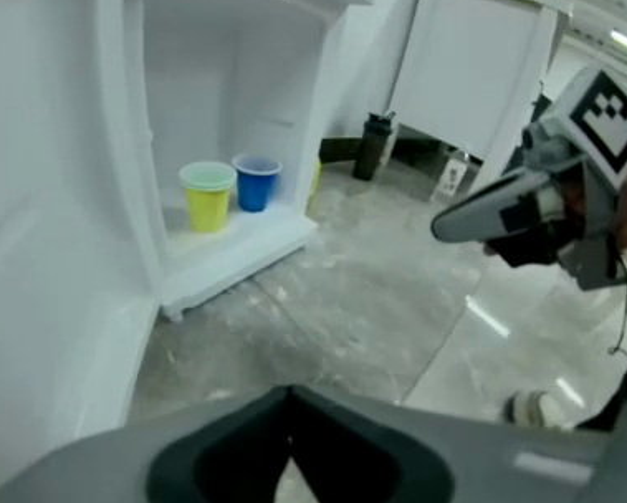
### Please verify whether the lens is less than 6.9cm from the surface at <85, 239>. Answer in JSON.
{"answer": false}

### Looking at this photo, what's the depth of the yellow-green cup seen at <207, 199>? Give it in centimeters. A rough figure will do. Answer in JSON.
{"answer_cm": 30}

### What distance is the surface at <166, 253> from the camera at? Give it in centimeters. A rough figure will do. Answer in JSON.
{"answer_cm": 28}

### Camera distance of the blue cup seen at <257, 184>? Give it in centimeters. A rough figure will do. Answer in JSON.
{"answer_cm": 36}

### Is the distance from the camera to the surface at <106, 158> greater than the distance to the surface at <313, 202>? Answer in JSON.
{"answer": false}

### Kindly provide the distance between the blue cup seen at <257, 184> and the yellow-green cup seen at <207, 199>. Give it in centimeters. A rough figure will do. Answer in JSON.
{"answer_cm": 9}

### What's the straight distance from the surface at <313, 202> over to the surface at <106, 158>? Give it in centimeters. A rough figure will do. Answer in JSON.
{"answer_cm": 52}

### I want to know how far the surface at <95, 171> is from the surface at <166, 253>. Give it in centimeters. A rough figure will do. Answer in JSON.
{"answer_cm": 15}

